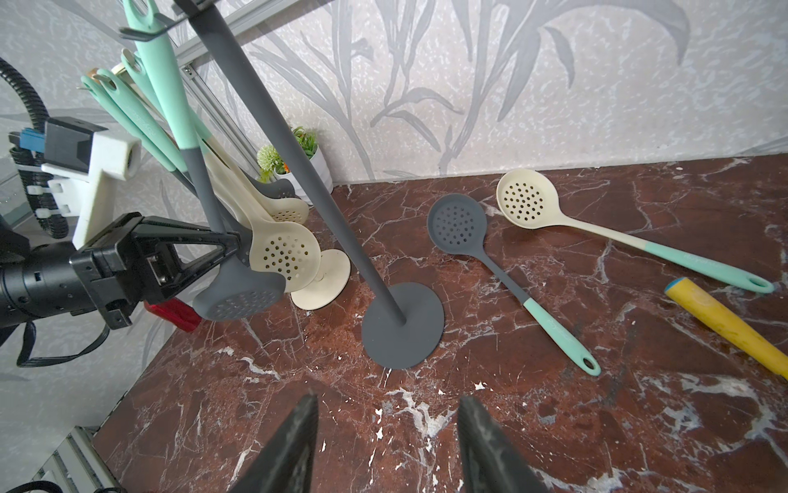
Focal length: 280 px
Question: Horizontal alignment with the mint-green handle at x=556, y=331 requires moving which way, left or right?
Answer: Right.

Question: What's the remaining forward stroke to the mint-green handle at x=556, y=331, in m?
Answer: Approximately 0.206 m.

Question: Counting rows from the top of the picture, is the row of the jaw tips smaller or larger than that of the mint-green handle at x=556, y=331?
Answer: Larger.

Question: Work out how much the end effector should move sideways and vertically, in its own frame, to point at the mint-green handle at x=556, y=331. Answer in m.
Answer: 0.213 m to the right; 0.154 m down.

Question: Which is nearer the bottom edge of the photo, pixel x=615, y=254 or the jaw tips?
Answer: The jaw tips.

